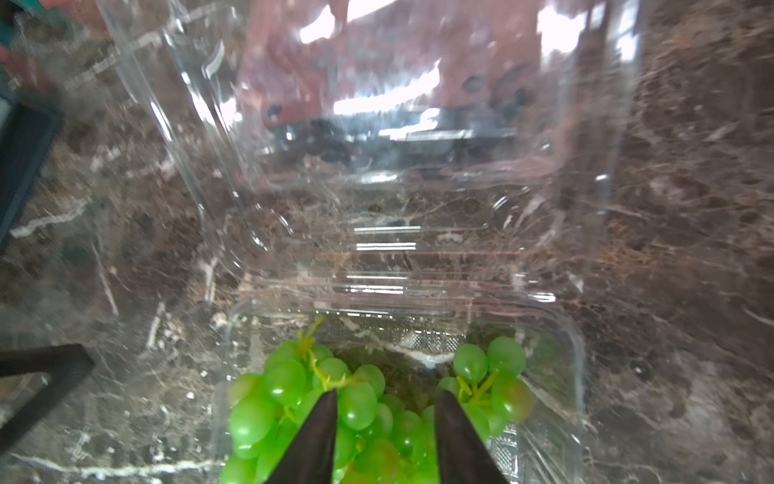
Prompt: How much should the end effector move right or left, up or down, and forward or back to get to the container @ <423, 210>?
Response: right 1.0 inches, up 1.0 inches, forward 4.5 inches

